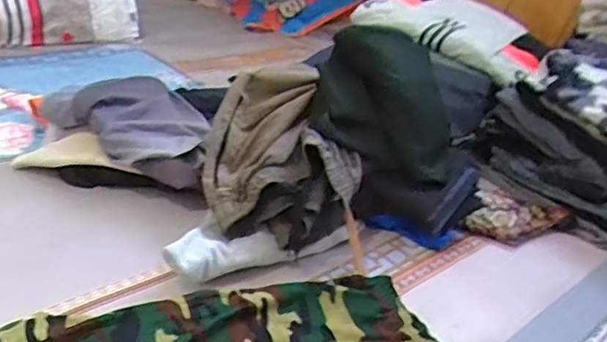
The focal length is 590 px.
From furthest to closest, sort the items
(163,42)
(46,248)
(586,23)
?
1. (163,42)
2. (586,23)
3. (46,248)

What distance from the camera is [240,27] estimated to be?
1.59 metres

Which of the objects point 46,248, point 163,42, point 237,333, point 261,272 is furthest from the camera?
point 163,42

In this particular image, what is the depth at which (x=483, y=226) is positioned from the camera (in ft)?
2.59

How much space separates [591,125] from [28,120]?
0.85m

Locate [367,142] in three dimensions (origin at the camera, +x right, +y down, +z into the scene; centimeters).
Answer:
(8.5, -3.7, 77.0)

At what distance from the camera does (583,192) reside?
0.82m

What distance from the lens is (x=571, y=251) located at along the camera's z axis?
78.7cm

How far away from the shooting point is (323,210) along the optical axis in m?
0.68

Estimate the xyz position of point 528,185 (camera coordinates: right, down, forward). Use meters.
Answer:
(0.348, 0.022, 0.901)

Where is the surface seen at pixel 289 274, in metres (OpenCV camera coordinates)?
(-0.015, 0.115, 0.651)

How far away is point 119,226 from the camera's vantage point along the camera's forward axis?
0.74 m

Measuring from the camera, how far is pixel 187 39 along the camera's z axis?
4.703ft

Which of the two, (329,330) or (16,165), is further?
(16,165)

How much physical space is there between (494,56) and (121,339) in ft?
2.81

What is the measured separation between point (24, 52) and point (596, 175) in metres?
1.11

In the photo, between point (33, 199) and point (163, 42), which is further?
point (163, 42)

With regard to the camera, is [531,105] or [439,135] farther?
[531,105]

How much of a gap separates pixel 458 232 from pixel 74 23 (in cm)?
95.4

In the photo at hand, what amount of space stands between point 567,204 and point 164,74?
767 millimetres

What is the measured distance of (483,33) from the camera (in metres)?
1.13

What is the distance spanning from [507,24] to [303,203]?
2.190ft

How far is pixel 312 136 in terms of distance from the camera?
2.320 ft
